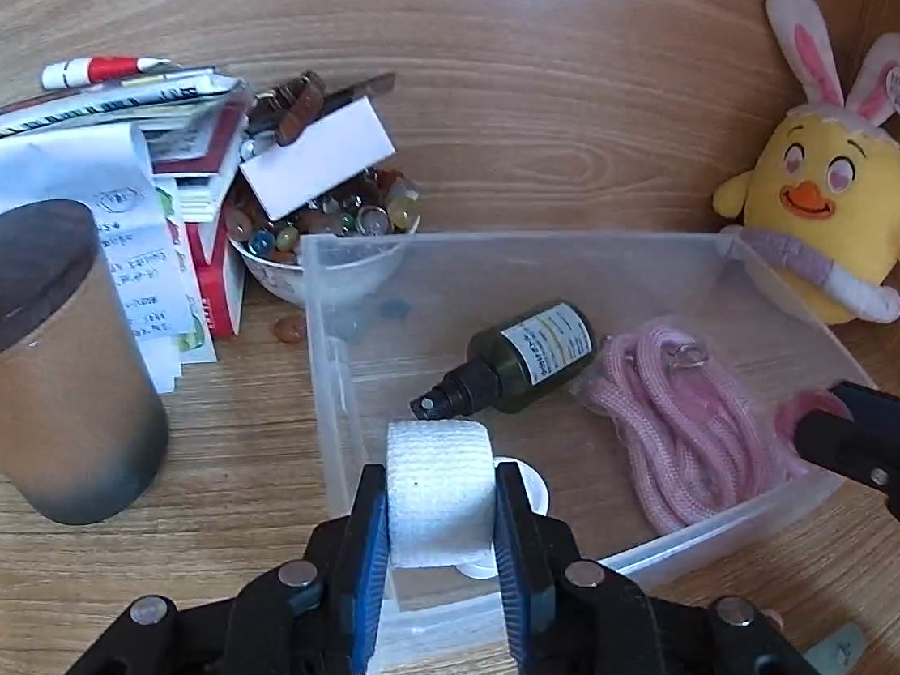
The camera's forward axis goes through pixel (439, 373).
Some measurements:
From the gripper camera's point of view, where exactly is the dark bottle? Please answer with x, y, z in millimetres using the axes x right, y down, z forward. [34, 1, 212]
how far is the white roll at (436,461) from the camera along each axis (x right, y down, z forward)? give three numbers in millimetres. [-2, 24, 112]
